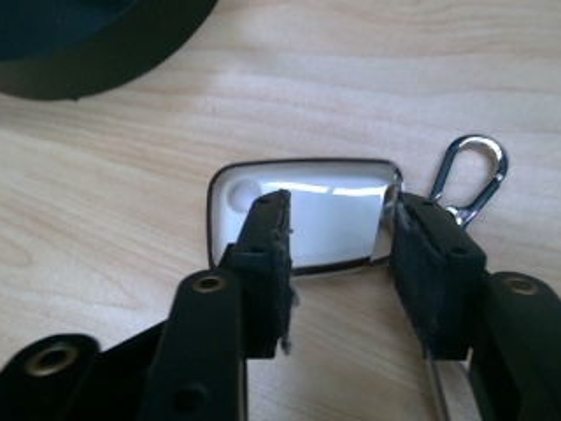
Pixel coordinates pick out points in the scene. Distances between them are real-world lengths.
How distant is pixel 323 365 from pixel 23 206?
13.4cm

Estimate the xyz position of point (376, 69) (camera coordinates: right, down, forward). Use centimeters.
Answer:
(3.7, -5.5, 14.6)

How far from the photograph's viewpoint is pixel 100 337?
0.481ft

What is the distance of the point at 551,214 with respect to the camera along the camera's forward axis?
12.6 cm

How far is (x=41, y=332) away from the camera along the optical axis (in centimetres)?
15.1

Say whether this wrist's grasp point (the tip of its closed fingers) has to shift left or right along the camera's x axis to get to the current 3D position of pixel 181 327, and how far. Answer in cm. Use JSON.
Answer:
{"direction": "left", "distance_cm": 3.4}

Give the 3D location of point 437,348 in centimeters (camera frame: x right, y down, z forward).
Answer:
(3.3, 2.9, 7.6)

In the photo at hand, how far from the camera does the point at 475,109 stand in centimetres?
13.7

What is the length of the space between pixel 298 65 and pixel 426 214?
0.091 m

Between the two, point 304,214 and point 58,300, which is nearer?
point 304,214

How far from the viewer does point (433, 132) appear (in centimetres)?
13.8

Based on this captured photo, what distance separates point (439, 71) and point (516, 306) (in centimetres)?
10.8

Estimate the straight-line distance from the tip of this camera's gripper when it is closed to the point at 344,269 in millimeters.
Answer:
17

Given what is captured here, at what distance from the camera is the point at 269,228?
8.4 centimetres

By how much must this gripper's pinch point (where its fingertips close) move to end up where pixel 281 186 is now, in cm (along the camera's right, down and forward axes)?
(-1.7, -1.7, 1.9)

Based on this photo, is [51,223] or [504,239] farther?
[51,223]

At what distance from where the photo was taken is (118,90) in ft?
0.533

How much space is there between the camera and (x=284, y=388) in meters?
0.132

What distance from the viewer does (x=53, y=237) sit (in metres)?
0.157

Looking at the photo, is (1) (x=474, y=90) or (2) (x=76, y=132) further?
(2) (x=76, y=132)

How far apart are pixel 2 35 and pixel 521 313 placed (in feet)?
0.706

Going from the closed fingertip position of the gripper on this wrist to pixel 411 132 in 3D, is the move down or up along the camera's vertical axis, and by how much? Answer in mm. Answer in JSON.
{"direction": "up", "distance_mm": 38}

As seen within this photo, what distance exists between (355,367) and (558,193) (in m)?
0.095

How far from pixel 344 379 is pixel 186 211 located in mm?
84

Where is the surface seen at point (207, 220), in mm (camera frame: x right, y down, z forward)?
(-25, 3, 133)
